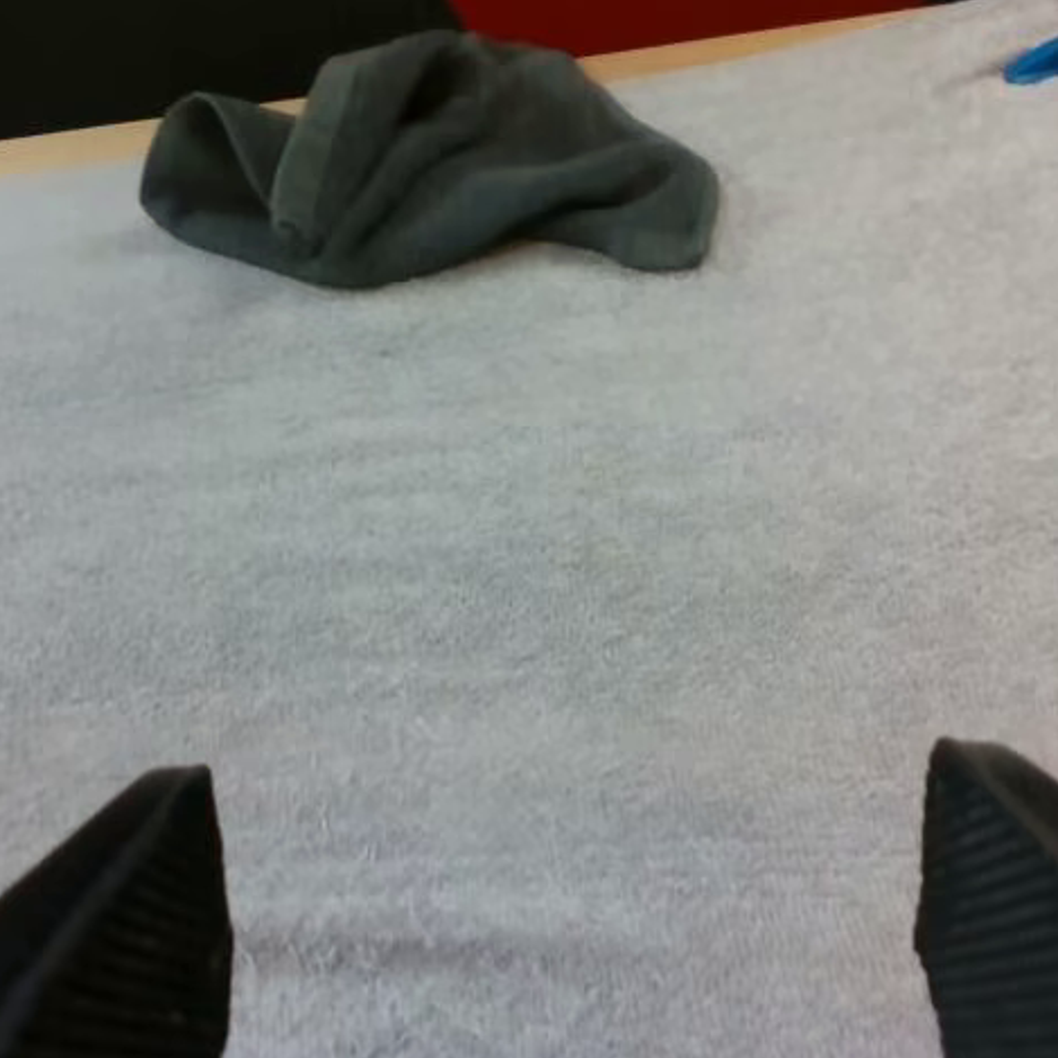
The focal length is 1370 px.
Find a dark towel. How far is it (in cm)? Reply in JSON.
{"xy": [443, 145], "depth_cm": 59.1}
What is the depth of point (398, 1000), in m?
0.348
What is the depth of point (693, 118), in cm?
62.7
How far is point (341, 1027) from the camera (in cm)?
34.6
